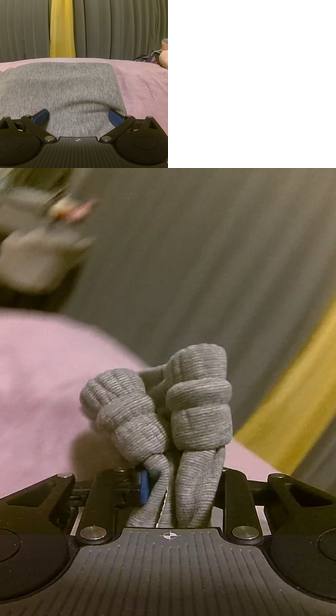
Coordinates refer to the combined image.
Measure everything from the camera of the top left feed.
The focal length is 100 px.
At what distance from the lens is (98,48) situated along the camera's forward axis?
1.115m

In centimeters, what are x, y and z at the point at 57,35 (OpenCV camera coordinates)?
(-29.9, -56.2, 97.5)

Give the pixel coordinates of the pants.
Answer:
(57,82)

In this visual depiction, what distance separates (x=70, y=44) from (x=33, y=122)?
3.551ft

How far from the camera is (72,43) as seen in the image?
103.7cm

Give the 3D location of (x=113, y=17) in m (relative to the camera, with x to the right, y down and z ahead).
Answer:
(0.384, -0.830, 0.951)

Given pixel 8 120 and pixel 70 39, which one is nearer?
pixel 8 120

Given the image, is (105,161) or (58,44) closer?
(105,161)

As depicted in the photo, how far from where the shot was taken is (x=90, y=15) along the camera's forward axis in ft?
2.964

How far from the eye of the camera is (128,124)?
7.5 cm

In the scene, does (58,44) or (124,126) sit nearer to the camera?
(124,126)

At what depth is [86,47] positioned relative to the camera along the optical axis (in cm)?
110.1

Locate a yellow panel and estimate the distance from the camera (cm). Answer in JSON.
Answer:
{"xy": [62, 28], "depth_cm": 94.0}

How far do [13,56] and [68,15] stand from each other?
98.5 cm

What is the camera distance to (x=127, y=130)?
71 mm

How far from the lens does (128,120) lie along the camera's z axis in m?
0.082

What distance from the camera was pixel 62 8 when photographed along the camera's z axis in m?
0.819

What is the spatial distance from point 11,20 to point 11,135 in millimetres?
1569

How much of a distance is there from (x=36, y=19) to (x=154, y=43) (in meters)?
1.714
